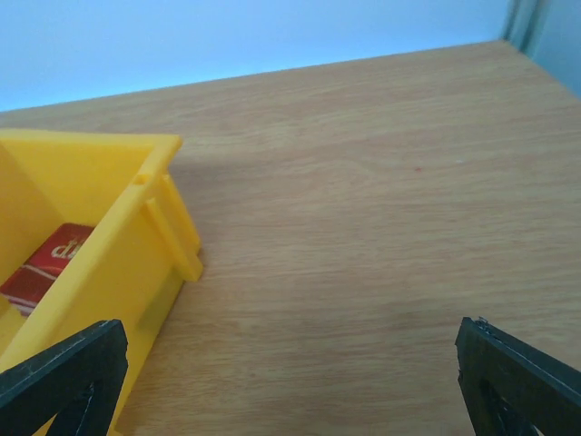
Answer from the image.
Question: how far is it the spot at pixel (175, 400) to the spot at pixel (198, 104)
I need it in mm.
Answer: approx 282 mm

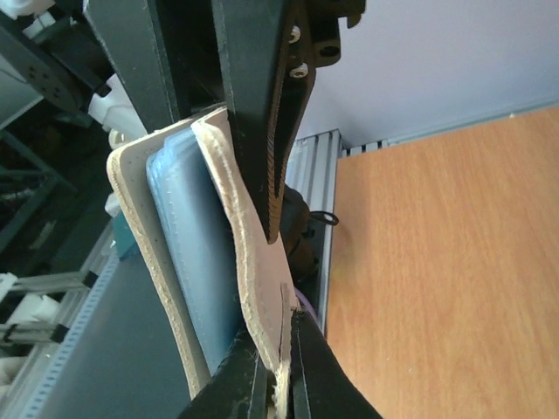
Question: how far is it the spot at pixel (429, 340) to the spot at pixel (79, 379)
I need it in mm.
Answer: approx 534 mm

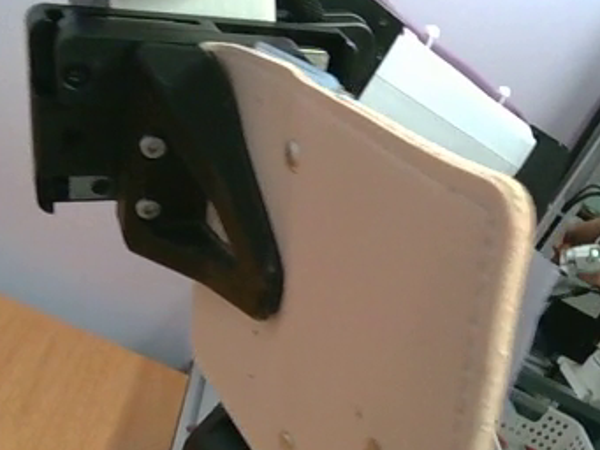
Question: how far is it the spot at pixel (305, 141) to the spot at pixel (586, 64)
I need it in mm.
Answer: approx 694 mm

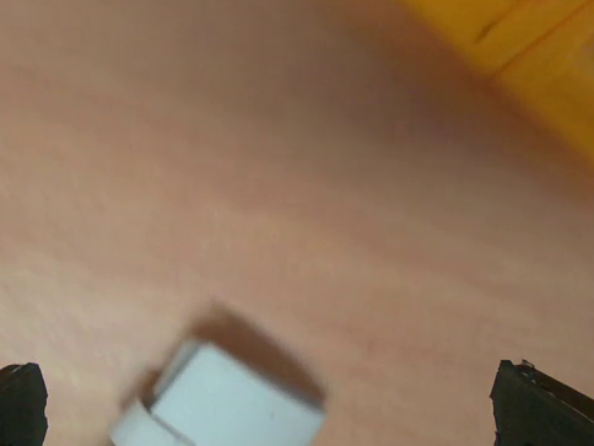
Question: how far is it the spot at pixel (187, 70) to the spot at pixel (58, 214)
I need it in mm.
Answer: approx 88 mm

